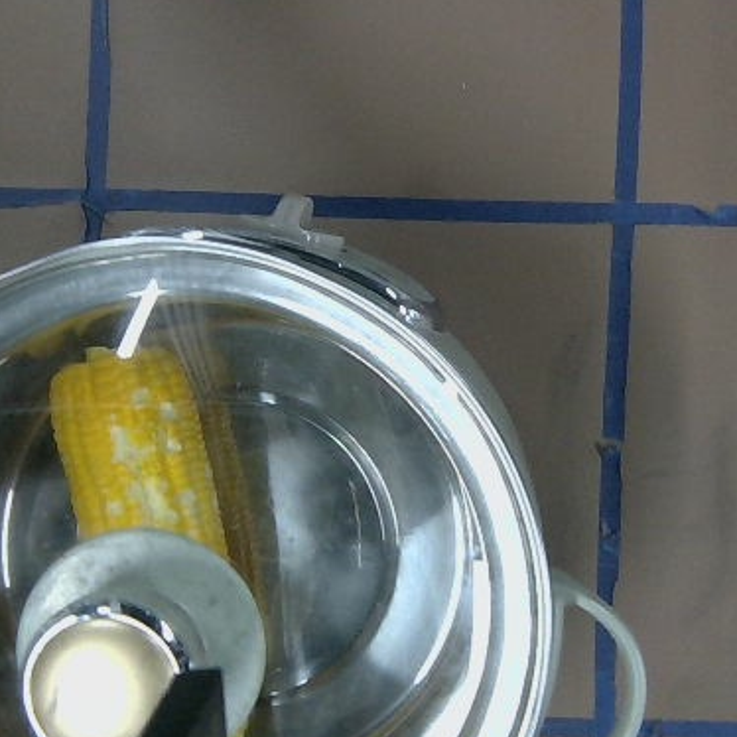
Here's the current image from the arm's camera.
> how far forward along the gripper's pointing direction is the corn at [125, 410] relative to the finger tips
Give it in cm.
About 16.9 cm.
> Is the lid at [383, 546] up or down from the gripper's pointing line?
Down.
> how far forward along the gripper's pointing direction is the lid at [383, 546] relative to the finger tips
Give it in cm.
About 22.0 cm.
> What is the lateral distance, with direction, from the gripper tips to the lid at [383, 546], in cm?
3.2 cm left.
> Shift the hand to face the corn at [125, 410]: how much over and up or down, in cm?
12.1 cm left, 1.8 cm up.
